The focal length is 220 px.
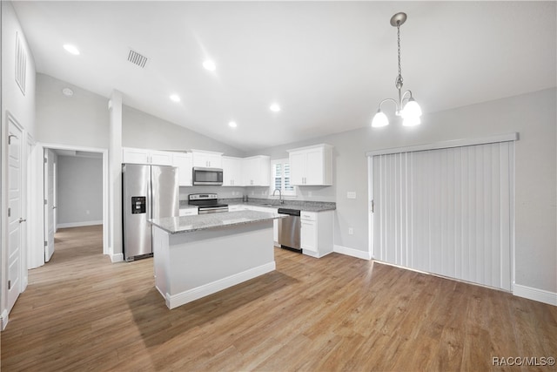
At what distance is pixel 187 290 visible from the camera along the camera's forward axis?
258 centimetres

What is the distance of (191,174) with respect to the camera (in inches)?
208

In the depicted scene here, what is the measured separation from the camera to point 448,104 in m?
3.07

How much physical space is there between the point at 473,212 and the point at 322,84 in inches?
109

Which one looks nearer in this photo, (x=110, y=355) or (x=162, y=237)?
(x=110, y=355)

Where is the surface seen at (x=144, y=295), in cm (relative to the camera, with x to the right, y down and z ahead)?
(-170, 138, 275)

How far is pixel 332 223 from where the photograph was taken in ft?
14.8

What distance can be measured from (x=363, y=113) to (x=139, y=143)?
4.70 metres

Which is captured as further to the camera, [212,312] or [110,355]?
[212,312]

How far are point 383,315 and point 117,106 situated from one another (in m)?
5.34

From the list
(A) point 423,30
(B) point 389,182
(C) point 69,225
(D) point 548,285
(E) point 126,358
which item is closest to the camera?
(E) point 126,358

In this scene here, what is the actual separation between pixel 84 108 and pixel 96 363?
4.53 m

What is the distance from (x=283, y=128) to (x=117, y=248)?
156 inches

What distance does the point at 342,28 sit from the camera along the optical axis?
85.8 inches

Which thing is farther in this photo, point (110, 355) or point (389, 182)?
point (389, 182)

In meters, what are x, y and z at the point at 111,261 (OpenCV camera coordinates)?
(-3.06, 1.39, 4.00)

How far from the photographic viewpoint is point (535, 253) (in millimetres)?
2598

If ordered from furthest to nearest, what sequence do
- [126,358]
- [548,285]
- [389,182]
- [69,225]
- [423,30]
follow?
[69,225], [389,182], [548,285], [423,30], [126,358]

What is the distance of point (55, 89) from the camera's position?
3.99 m

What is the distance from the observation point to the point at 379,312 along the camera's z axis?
2.38m

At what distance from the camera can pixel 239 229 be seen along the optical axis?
306cm

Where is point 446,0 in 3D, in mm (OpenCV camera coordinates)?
(1406, -1548, 1821)

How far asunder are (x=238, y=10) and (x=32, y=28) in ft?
9.27
